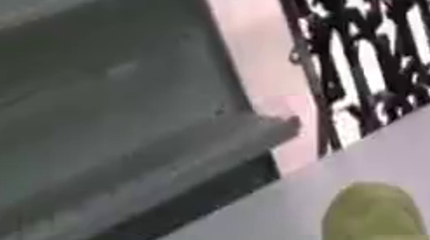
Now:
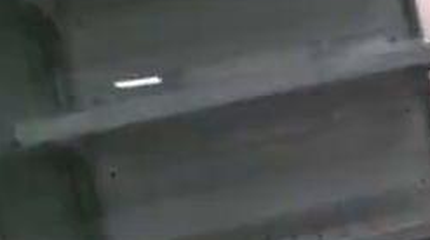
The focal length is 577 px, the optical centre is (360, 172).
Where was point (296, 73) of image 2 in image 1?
out of view
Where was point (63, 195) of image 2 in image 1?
out of view
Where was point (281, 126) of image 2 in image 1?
[33, 75]
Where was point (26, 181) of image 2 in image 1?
out of view
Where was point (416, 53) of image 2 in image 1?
out of view
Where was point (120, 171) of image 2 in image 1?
out of view
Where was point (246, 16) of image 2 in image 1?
out of view
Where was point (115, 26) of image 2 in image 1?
out of view
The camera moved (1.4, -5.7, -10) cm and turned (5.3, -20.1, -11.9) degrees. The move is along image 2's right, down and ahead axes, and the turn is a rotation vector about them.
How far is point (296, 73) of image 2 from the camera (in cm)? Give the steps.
In image 1: out of view, so can't triangulate
Depth by eye ≈ 113.0 cm
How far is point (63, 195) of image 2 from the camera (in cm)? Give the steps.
In image 1: out of view, so can't triangulate
Depth by eye ≈ 129.7 cm
